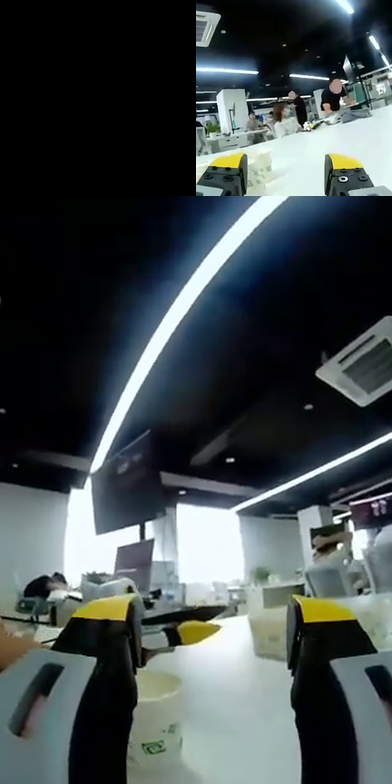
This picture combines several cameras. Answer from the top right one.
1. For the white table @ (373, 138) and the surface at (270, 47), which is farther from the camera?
surface at (270, 47)
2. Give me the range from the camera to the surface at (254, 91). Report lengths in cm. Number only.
558
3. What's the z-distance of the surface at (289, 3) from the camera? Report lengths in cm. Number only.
209
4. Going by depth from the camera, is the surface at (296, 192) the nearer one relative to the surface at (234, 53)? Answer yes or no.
yes
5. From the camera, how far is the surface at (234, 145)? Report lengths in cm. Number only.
251
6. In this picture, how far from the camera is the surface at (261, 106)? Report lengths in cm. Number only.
564
